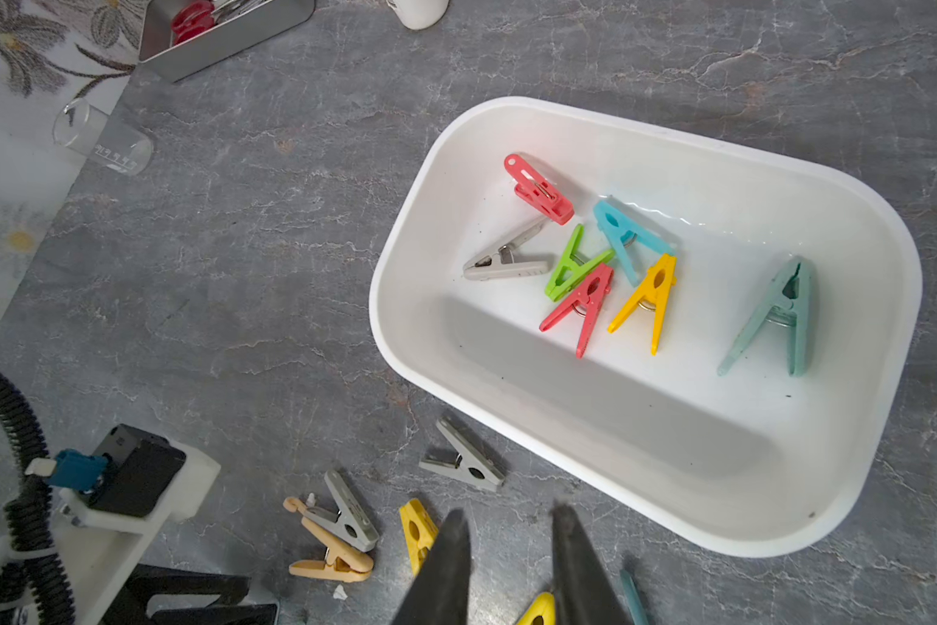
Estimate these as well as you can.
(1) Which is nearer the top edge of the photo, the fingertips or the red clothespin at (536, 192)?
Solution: the red clothespin at (536, 192)
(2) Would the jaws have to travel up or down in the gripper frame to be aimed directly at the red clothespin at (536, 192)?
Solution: up
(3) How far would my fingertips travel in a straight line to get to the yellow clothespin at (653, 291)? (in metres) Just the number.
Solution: 0.180
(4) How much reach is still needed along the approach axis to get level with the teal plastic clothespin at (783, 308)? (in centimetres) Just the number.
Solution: 13.4
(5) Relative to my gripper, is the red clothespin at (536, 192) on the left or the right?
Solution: right
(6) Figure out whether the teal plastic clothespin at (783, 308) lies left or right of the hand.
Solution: right
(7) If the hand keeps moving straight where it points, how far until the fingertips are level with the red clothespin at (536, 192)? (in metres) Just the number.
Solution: 0.204
